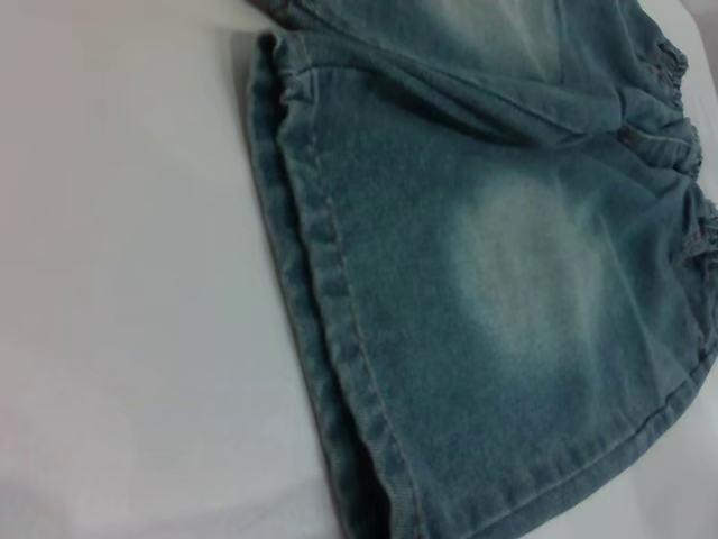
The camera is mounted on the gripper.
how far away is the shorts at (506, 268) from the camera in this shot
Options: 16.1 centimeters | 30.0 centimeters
30.0 centimeters
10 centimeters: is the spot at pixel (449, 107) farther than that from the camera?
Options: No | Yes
Yes
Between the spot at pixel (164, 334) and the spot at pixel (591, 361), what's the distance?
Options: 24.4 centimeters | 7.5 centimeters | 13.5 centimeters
24.4 centimeters
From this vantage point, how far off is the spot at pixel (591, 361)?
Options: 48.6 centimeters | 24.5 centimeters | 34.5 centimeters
34.5 centimeters
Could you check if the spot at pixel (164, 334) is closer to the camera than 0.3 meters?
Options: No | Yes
Yes
